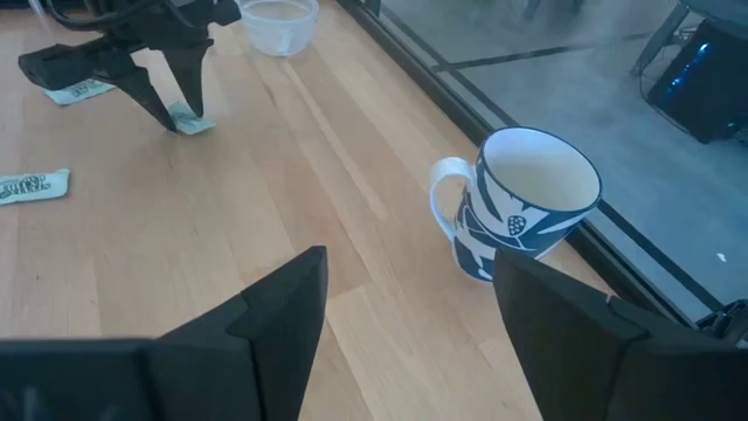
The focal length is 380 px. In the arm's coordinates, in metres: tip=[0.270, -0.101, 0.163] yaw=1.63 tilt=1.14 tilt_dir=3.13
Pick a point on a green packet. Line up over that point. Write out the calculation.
Green packet: at (25, 187)
Where the gripper would land: below the image
Error right in the image ≈ -0.282 m
Error up in the image ≈ 0.169 m
Image right, in the arm's axes = (cos(yaw), sin(yaw)) = (cos(1.63), sin(1.63)) = (-0.059, 0.998)
Image up, in the arm's axes = (-sin(yaw), cos(yaw)) = (-0.998, -0.059)
Move = error right × image right + error up × image up = -0.282 × (-0.059, 0.998) + 0.169 × (-0.998, -0.059) = (-0.152, -0.291) m
Goal = tip + move = (0.270, -0.101) + (-0.152, -0.291) = (0.118, -0.392) m
Distance to move = √((-0.152)² + (-0.291)²) = 0.328 m
Already lined up (within 0.02 m)? 0.328 ≥ 0.02, so no
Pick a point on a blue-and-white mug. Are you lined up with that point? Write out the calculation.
Blue-and-white mug: at (533, 186)
Where the gripper would land: below the image
Error right in the image ≈ 0.133 m
Error up in the image ≈ 0.164 m
Image right, in the arm's axes = (cos(yaw), sin(yaw)) = (cos(1.63), sin(1.63)) = (-0.059, 0.998)
Image up, in the arm's axes = (-sin(yaw), cos(yaw)) = (-0.998, -0.059)
Move = error right × image right + error up × image up = 0.133 × (-0.059, 0.998) + 0.164 × (-0.998, -0.059) = (-0.172, 0.123) m
Goal = tip + move = (0.270, -0.101) + (-0.172, 0.123) = (0.098, 0.022) m
Distance to move = √((-0.172)² + 0.123²) = 0.211 m
Lined up (within 0.02 m)? 0.211 ≥ 0.02, so no
